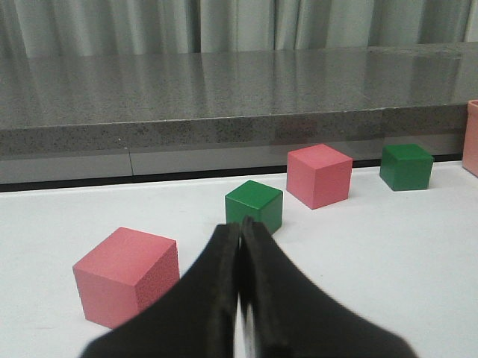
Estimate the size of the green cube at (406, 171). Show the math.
Physical size ≈ 6.3 cm
Edge pixels: (406, 145), (406, 189)
Size in the image = 189 − 145 = 44 px
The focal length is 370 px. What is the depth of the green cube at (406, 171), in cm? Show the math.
Distance = focal length × physical size / size in the image = 370 × 6.3 / 44 = 53.0 cm
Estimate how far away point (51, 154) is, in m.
0.510
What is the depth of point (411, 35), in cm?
103.0
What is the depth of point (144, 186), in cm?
53.3
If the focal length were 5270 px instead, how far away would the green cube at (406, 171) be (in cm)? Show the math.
Distance = focal length × physical size / size in the image = 5270 × 6.3 / 44 = 754.6 cm
